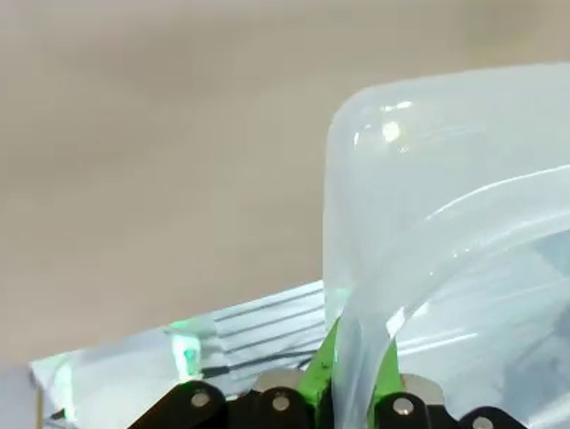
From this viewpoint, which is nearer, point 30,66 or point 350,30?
point 30,66

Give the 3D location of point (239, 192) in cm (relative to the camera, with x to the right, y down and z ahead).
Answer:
(-3.4, -1.7, 38.8)

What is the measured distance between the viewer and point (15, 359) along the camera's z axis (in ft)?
1.325

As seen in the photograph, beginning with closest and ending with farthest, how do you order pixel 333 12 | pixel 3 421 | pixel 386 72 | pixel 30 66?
pixel 30 66 < pixel 333 12 < pixel 386 72 < pixel 3 421

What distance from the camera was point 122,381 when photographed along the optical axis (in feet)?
1.670

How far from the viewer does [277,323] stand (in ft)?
2.176

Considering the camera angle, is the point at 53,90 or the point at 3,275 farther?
the point at 3,275

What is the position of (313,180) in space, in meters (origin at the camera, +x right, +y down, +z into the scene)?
(0.022, -0.026, 0.400)

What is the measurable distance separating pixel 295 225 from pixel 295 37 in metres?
0.150

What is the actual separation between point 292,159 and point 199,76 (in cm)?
9.6

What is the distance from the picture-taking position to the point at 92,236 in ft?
1.212

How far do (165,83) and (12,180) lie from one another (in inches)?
5.06

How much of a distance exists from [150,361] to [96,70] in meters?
0.342

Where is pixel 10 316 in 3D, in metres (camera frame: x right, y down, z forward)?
(-0.228, 0.083, 0.382)

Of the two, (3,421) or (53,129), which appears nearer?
(53,129)

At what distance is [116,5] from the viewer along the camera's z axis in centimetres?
29.6

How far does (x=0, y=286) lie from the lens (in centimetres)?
36.6

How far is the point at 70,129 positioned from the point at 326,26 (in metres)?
0.187

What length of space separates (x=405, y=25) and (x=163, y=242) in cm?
24.2

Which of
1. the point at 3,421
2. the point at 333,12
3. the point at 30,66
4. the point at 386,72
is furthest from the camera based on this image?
the point at 3,421

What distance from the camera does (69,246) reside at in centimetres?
36.8

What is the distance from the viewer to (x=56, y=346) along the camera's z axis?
409 millimetres

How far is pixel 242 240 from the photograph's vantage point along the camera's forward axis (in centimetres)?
41.0
